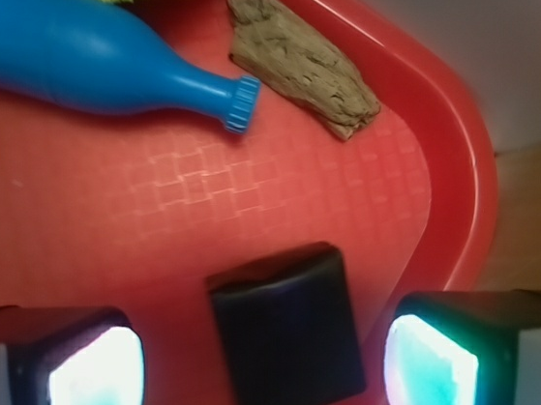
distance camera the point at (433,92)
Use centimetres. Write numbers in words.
twelve centimetres
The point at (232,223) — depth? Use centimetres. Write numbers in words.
eleven centimetres
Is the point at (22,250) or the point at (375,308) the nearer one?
the point at (22,250)
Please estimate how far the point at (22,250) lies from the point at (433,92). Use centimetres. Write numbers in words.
fifteen centimetres
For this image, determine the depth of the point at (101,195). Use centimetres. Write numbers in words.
ten centimetres
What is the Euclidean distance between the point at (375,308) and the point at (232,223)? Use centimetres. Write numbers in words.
six centimetres
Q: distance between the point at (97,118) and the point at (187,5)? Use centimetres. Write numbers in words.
five centimetres
